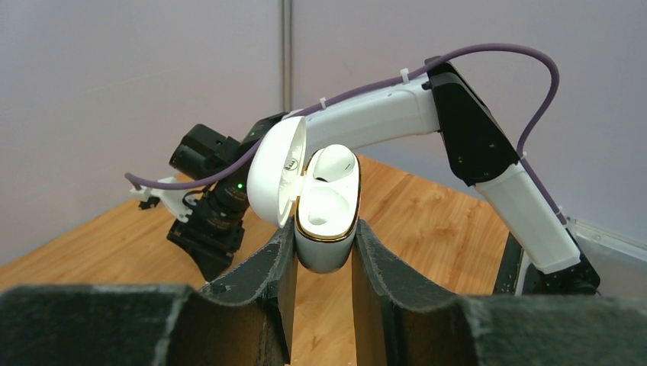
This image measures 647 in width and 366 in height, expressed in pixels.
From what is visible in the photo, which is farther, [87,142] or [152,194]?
[87,142]

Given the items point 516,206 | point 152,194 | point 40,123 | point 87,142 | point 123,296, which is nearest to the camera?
point 123,296

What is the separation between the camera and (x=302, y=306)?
1.706 ft

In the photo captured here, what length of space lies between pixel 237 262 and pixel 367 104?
37.9 cm

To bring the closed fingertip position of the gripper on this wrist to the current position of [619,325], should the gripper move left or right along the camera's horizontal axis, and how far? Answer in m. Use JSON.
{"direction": "right", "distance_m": 0.031}

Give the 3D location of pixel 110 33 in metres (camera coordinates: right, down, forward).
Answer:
(-0.375, -0.261, 0.558)

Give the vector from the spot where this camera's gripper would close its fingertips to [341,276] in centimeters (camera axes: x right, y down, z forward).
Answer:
(2.2, 14.0, 42.4)

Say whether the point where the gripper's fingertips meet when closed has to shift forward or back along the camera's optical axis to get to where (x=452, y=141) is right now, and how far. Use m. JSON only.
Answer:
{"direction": "forward", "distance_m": 0.189}

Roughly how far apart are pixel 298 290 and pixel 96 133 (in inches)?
18.31

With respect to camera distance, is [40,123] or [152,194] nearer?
[152,194]

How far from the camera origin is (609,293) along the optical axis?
58.3cm

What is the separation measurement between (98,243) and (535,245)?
2.324ft

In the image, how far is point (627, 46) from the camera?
0.56 metres

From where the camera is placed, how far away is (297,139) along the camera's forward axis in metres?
0.13

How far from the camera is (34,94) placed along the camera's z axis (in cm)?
50.2

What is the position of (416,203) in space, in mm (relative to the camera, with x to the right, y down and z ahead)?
(196, 41, 748)

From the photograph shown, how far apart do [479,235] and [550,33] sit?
0.41 meters

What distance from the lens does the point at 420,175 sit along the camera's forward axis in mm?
898

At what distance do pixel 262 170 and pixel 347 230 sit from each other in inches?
1.40

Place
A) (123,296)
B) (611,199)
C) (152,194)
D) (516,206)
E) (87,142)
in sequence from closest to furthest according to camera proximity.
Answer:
(123,296)
(516,206)
(152,194)
(87,142)
(611,199)

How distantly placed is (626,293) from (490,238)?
0.23 metres

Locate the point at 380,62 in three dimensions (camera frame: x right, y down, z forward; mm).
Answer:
(126, -307, 814)

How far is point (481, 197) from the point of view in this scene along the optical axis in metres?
0.80

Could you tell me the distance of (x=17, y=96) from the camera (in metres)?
0.49

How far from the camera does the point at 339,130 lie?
370 millimetres

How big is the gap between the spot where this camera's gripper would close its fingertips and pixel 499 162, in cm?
26.9

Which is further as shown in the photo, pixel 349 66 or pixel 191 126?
pixel 349 66
